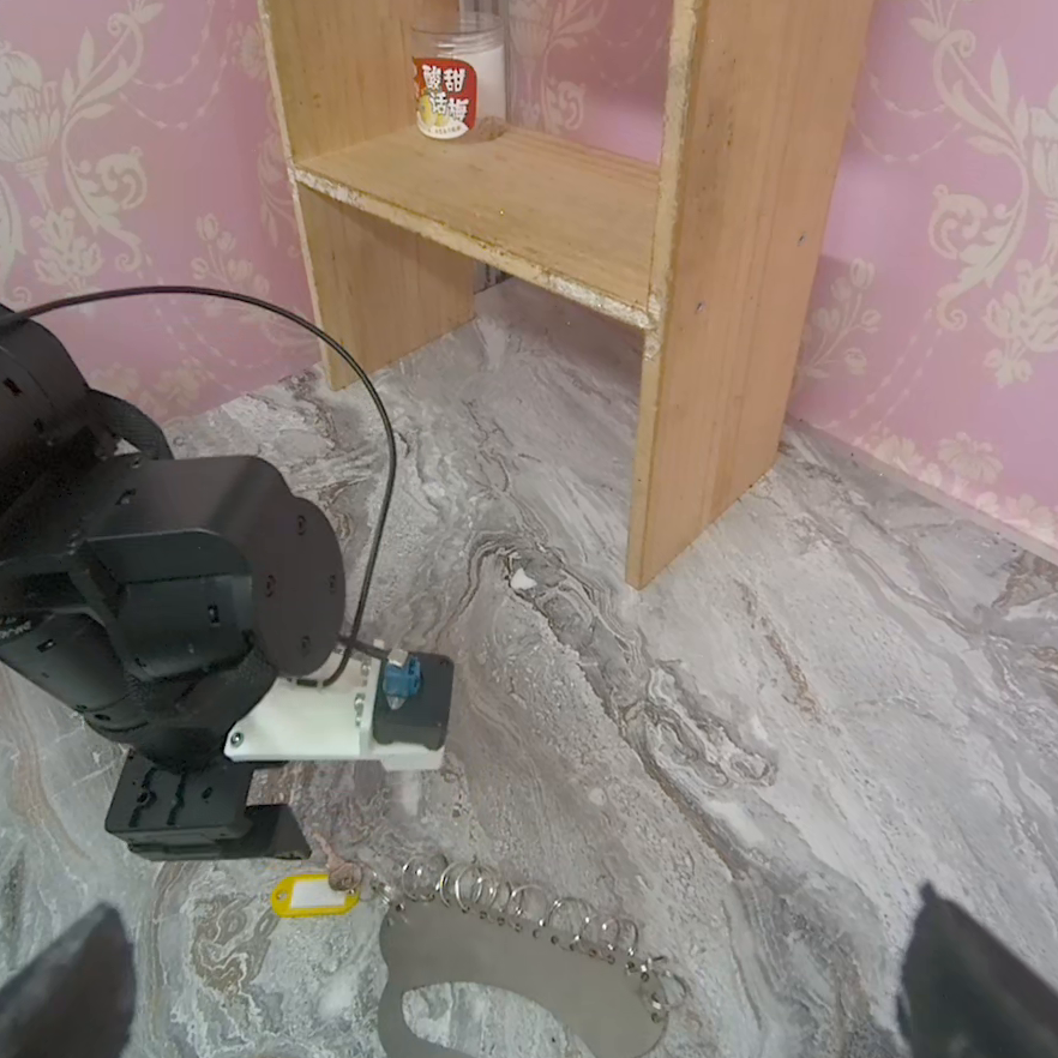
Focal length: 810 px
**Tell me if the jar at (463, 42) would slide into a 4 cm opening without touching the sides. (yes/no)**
no

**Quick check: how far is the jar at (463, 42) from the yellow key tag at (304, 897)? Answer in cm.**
about 60.9 cm

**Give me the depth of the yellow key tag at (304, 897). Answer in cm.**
about 44.6 cm

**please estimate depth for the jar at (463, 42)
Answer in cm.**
about 67.4 cm

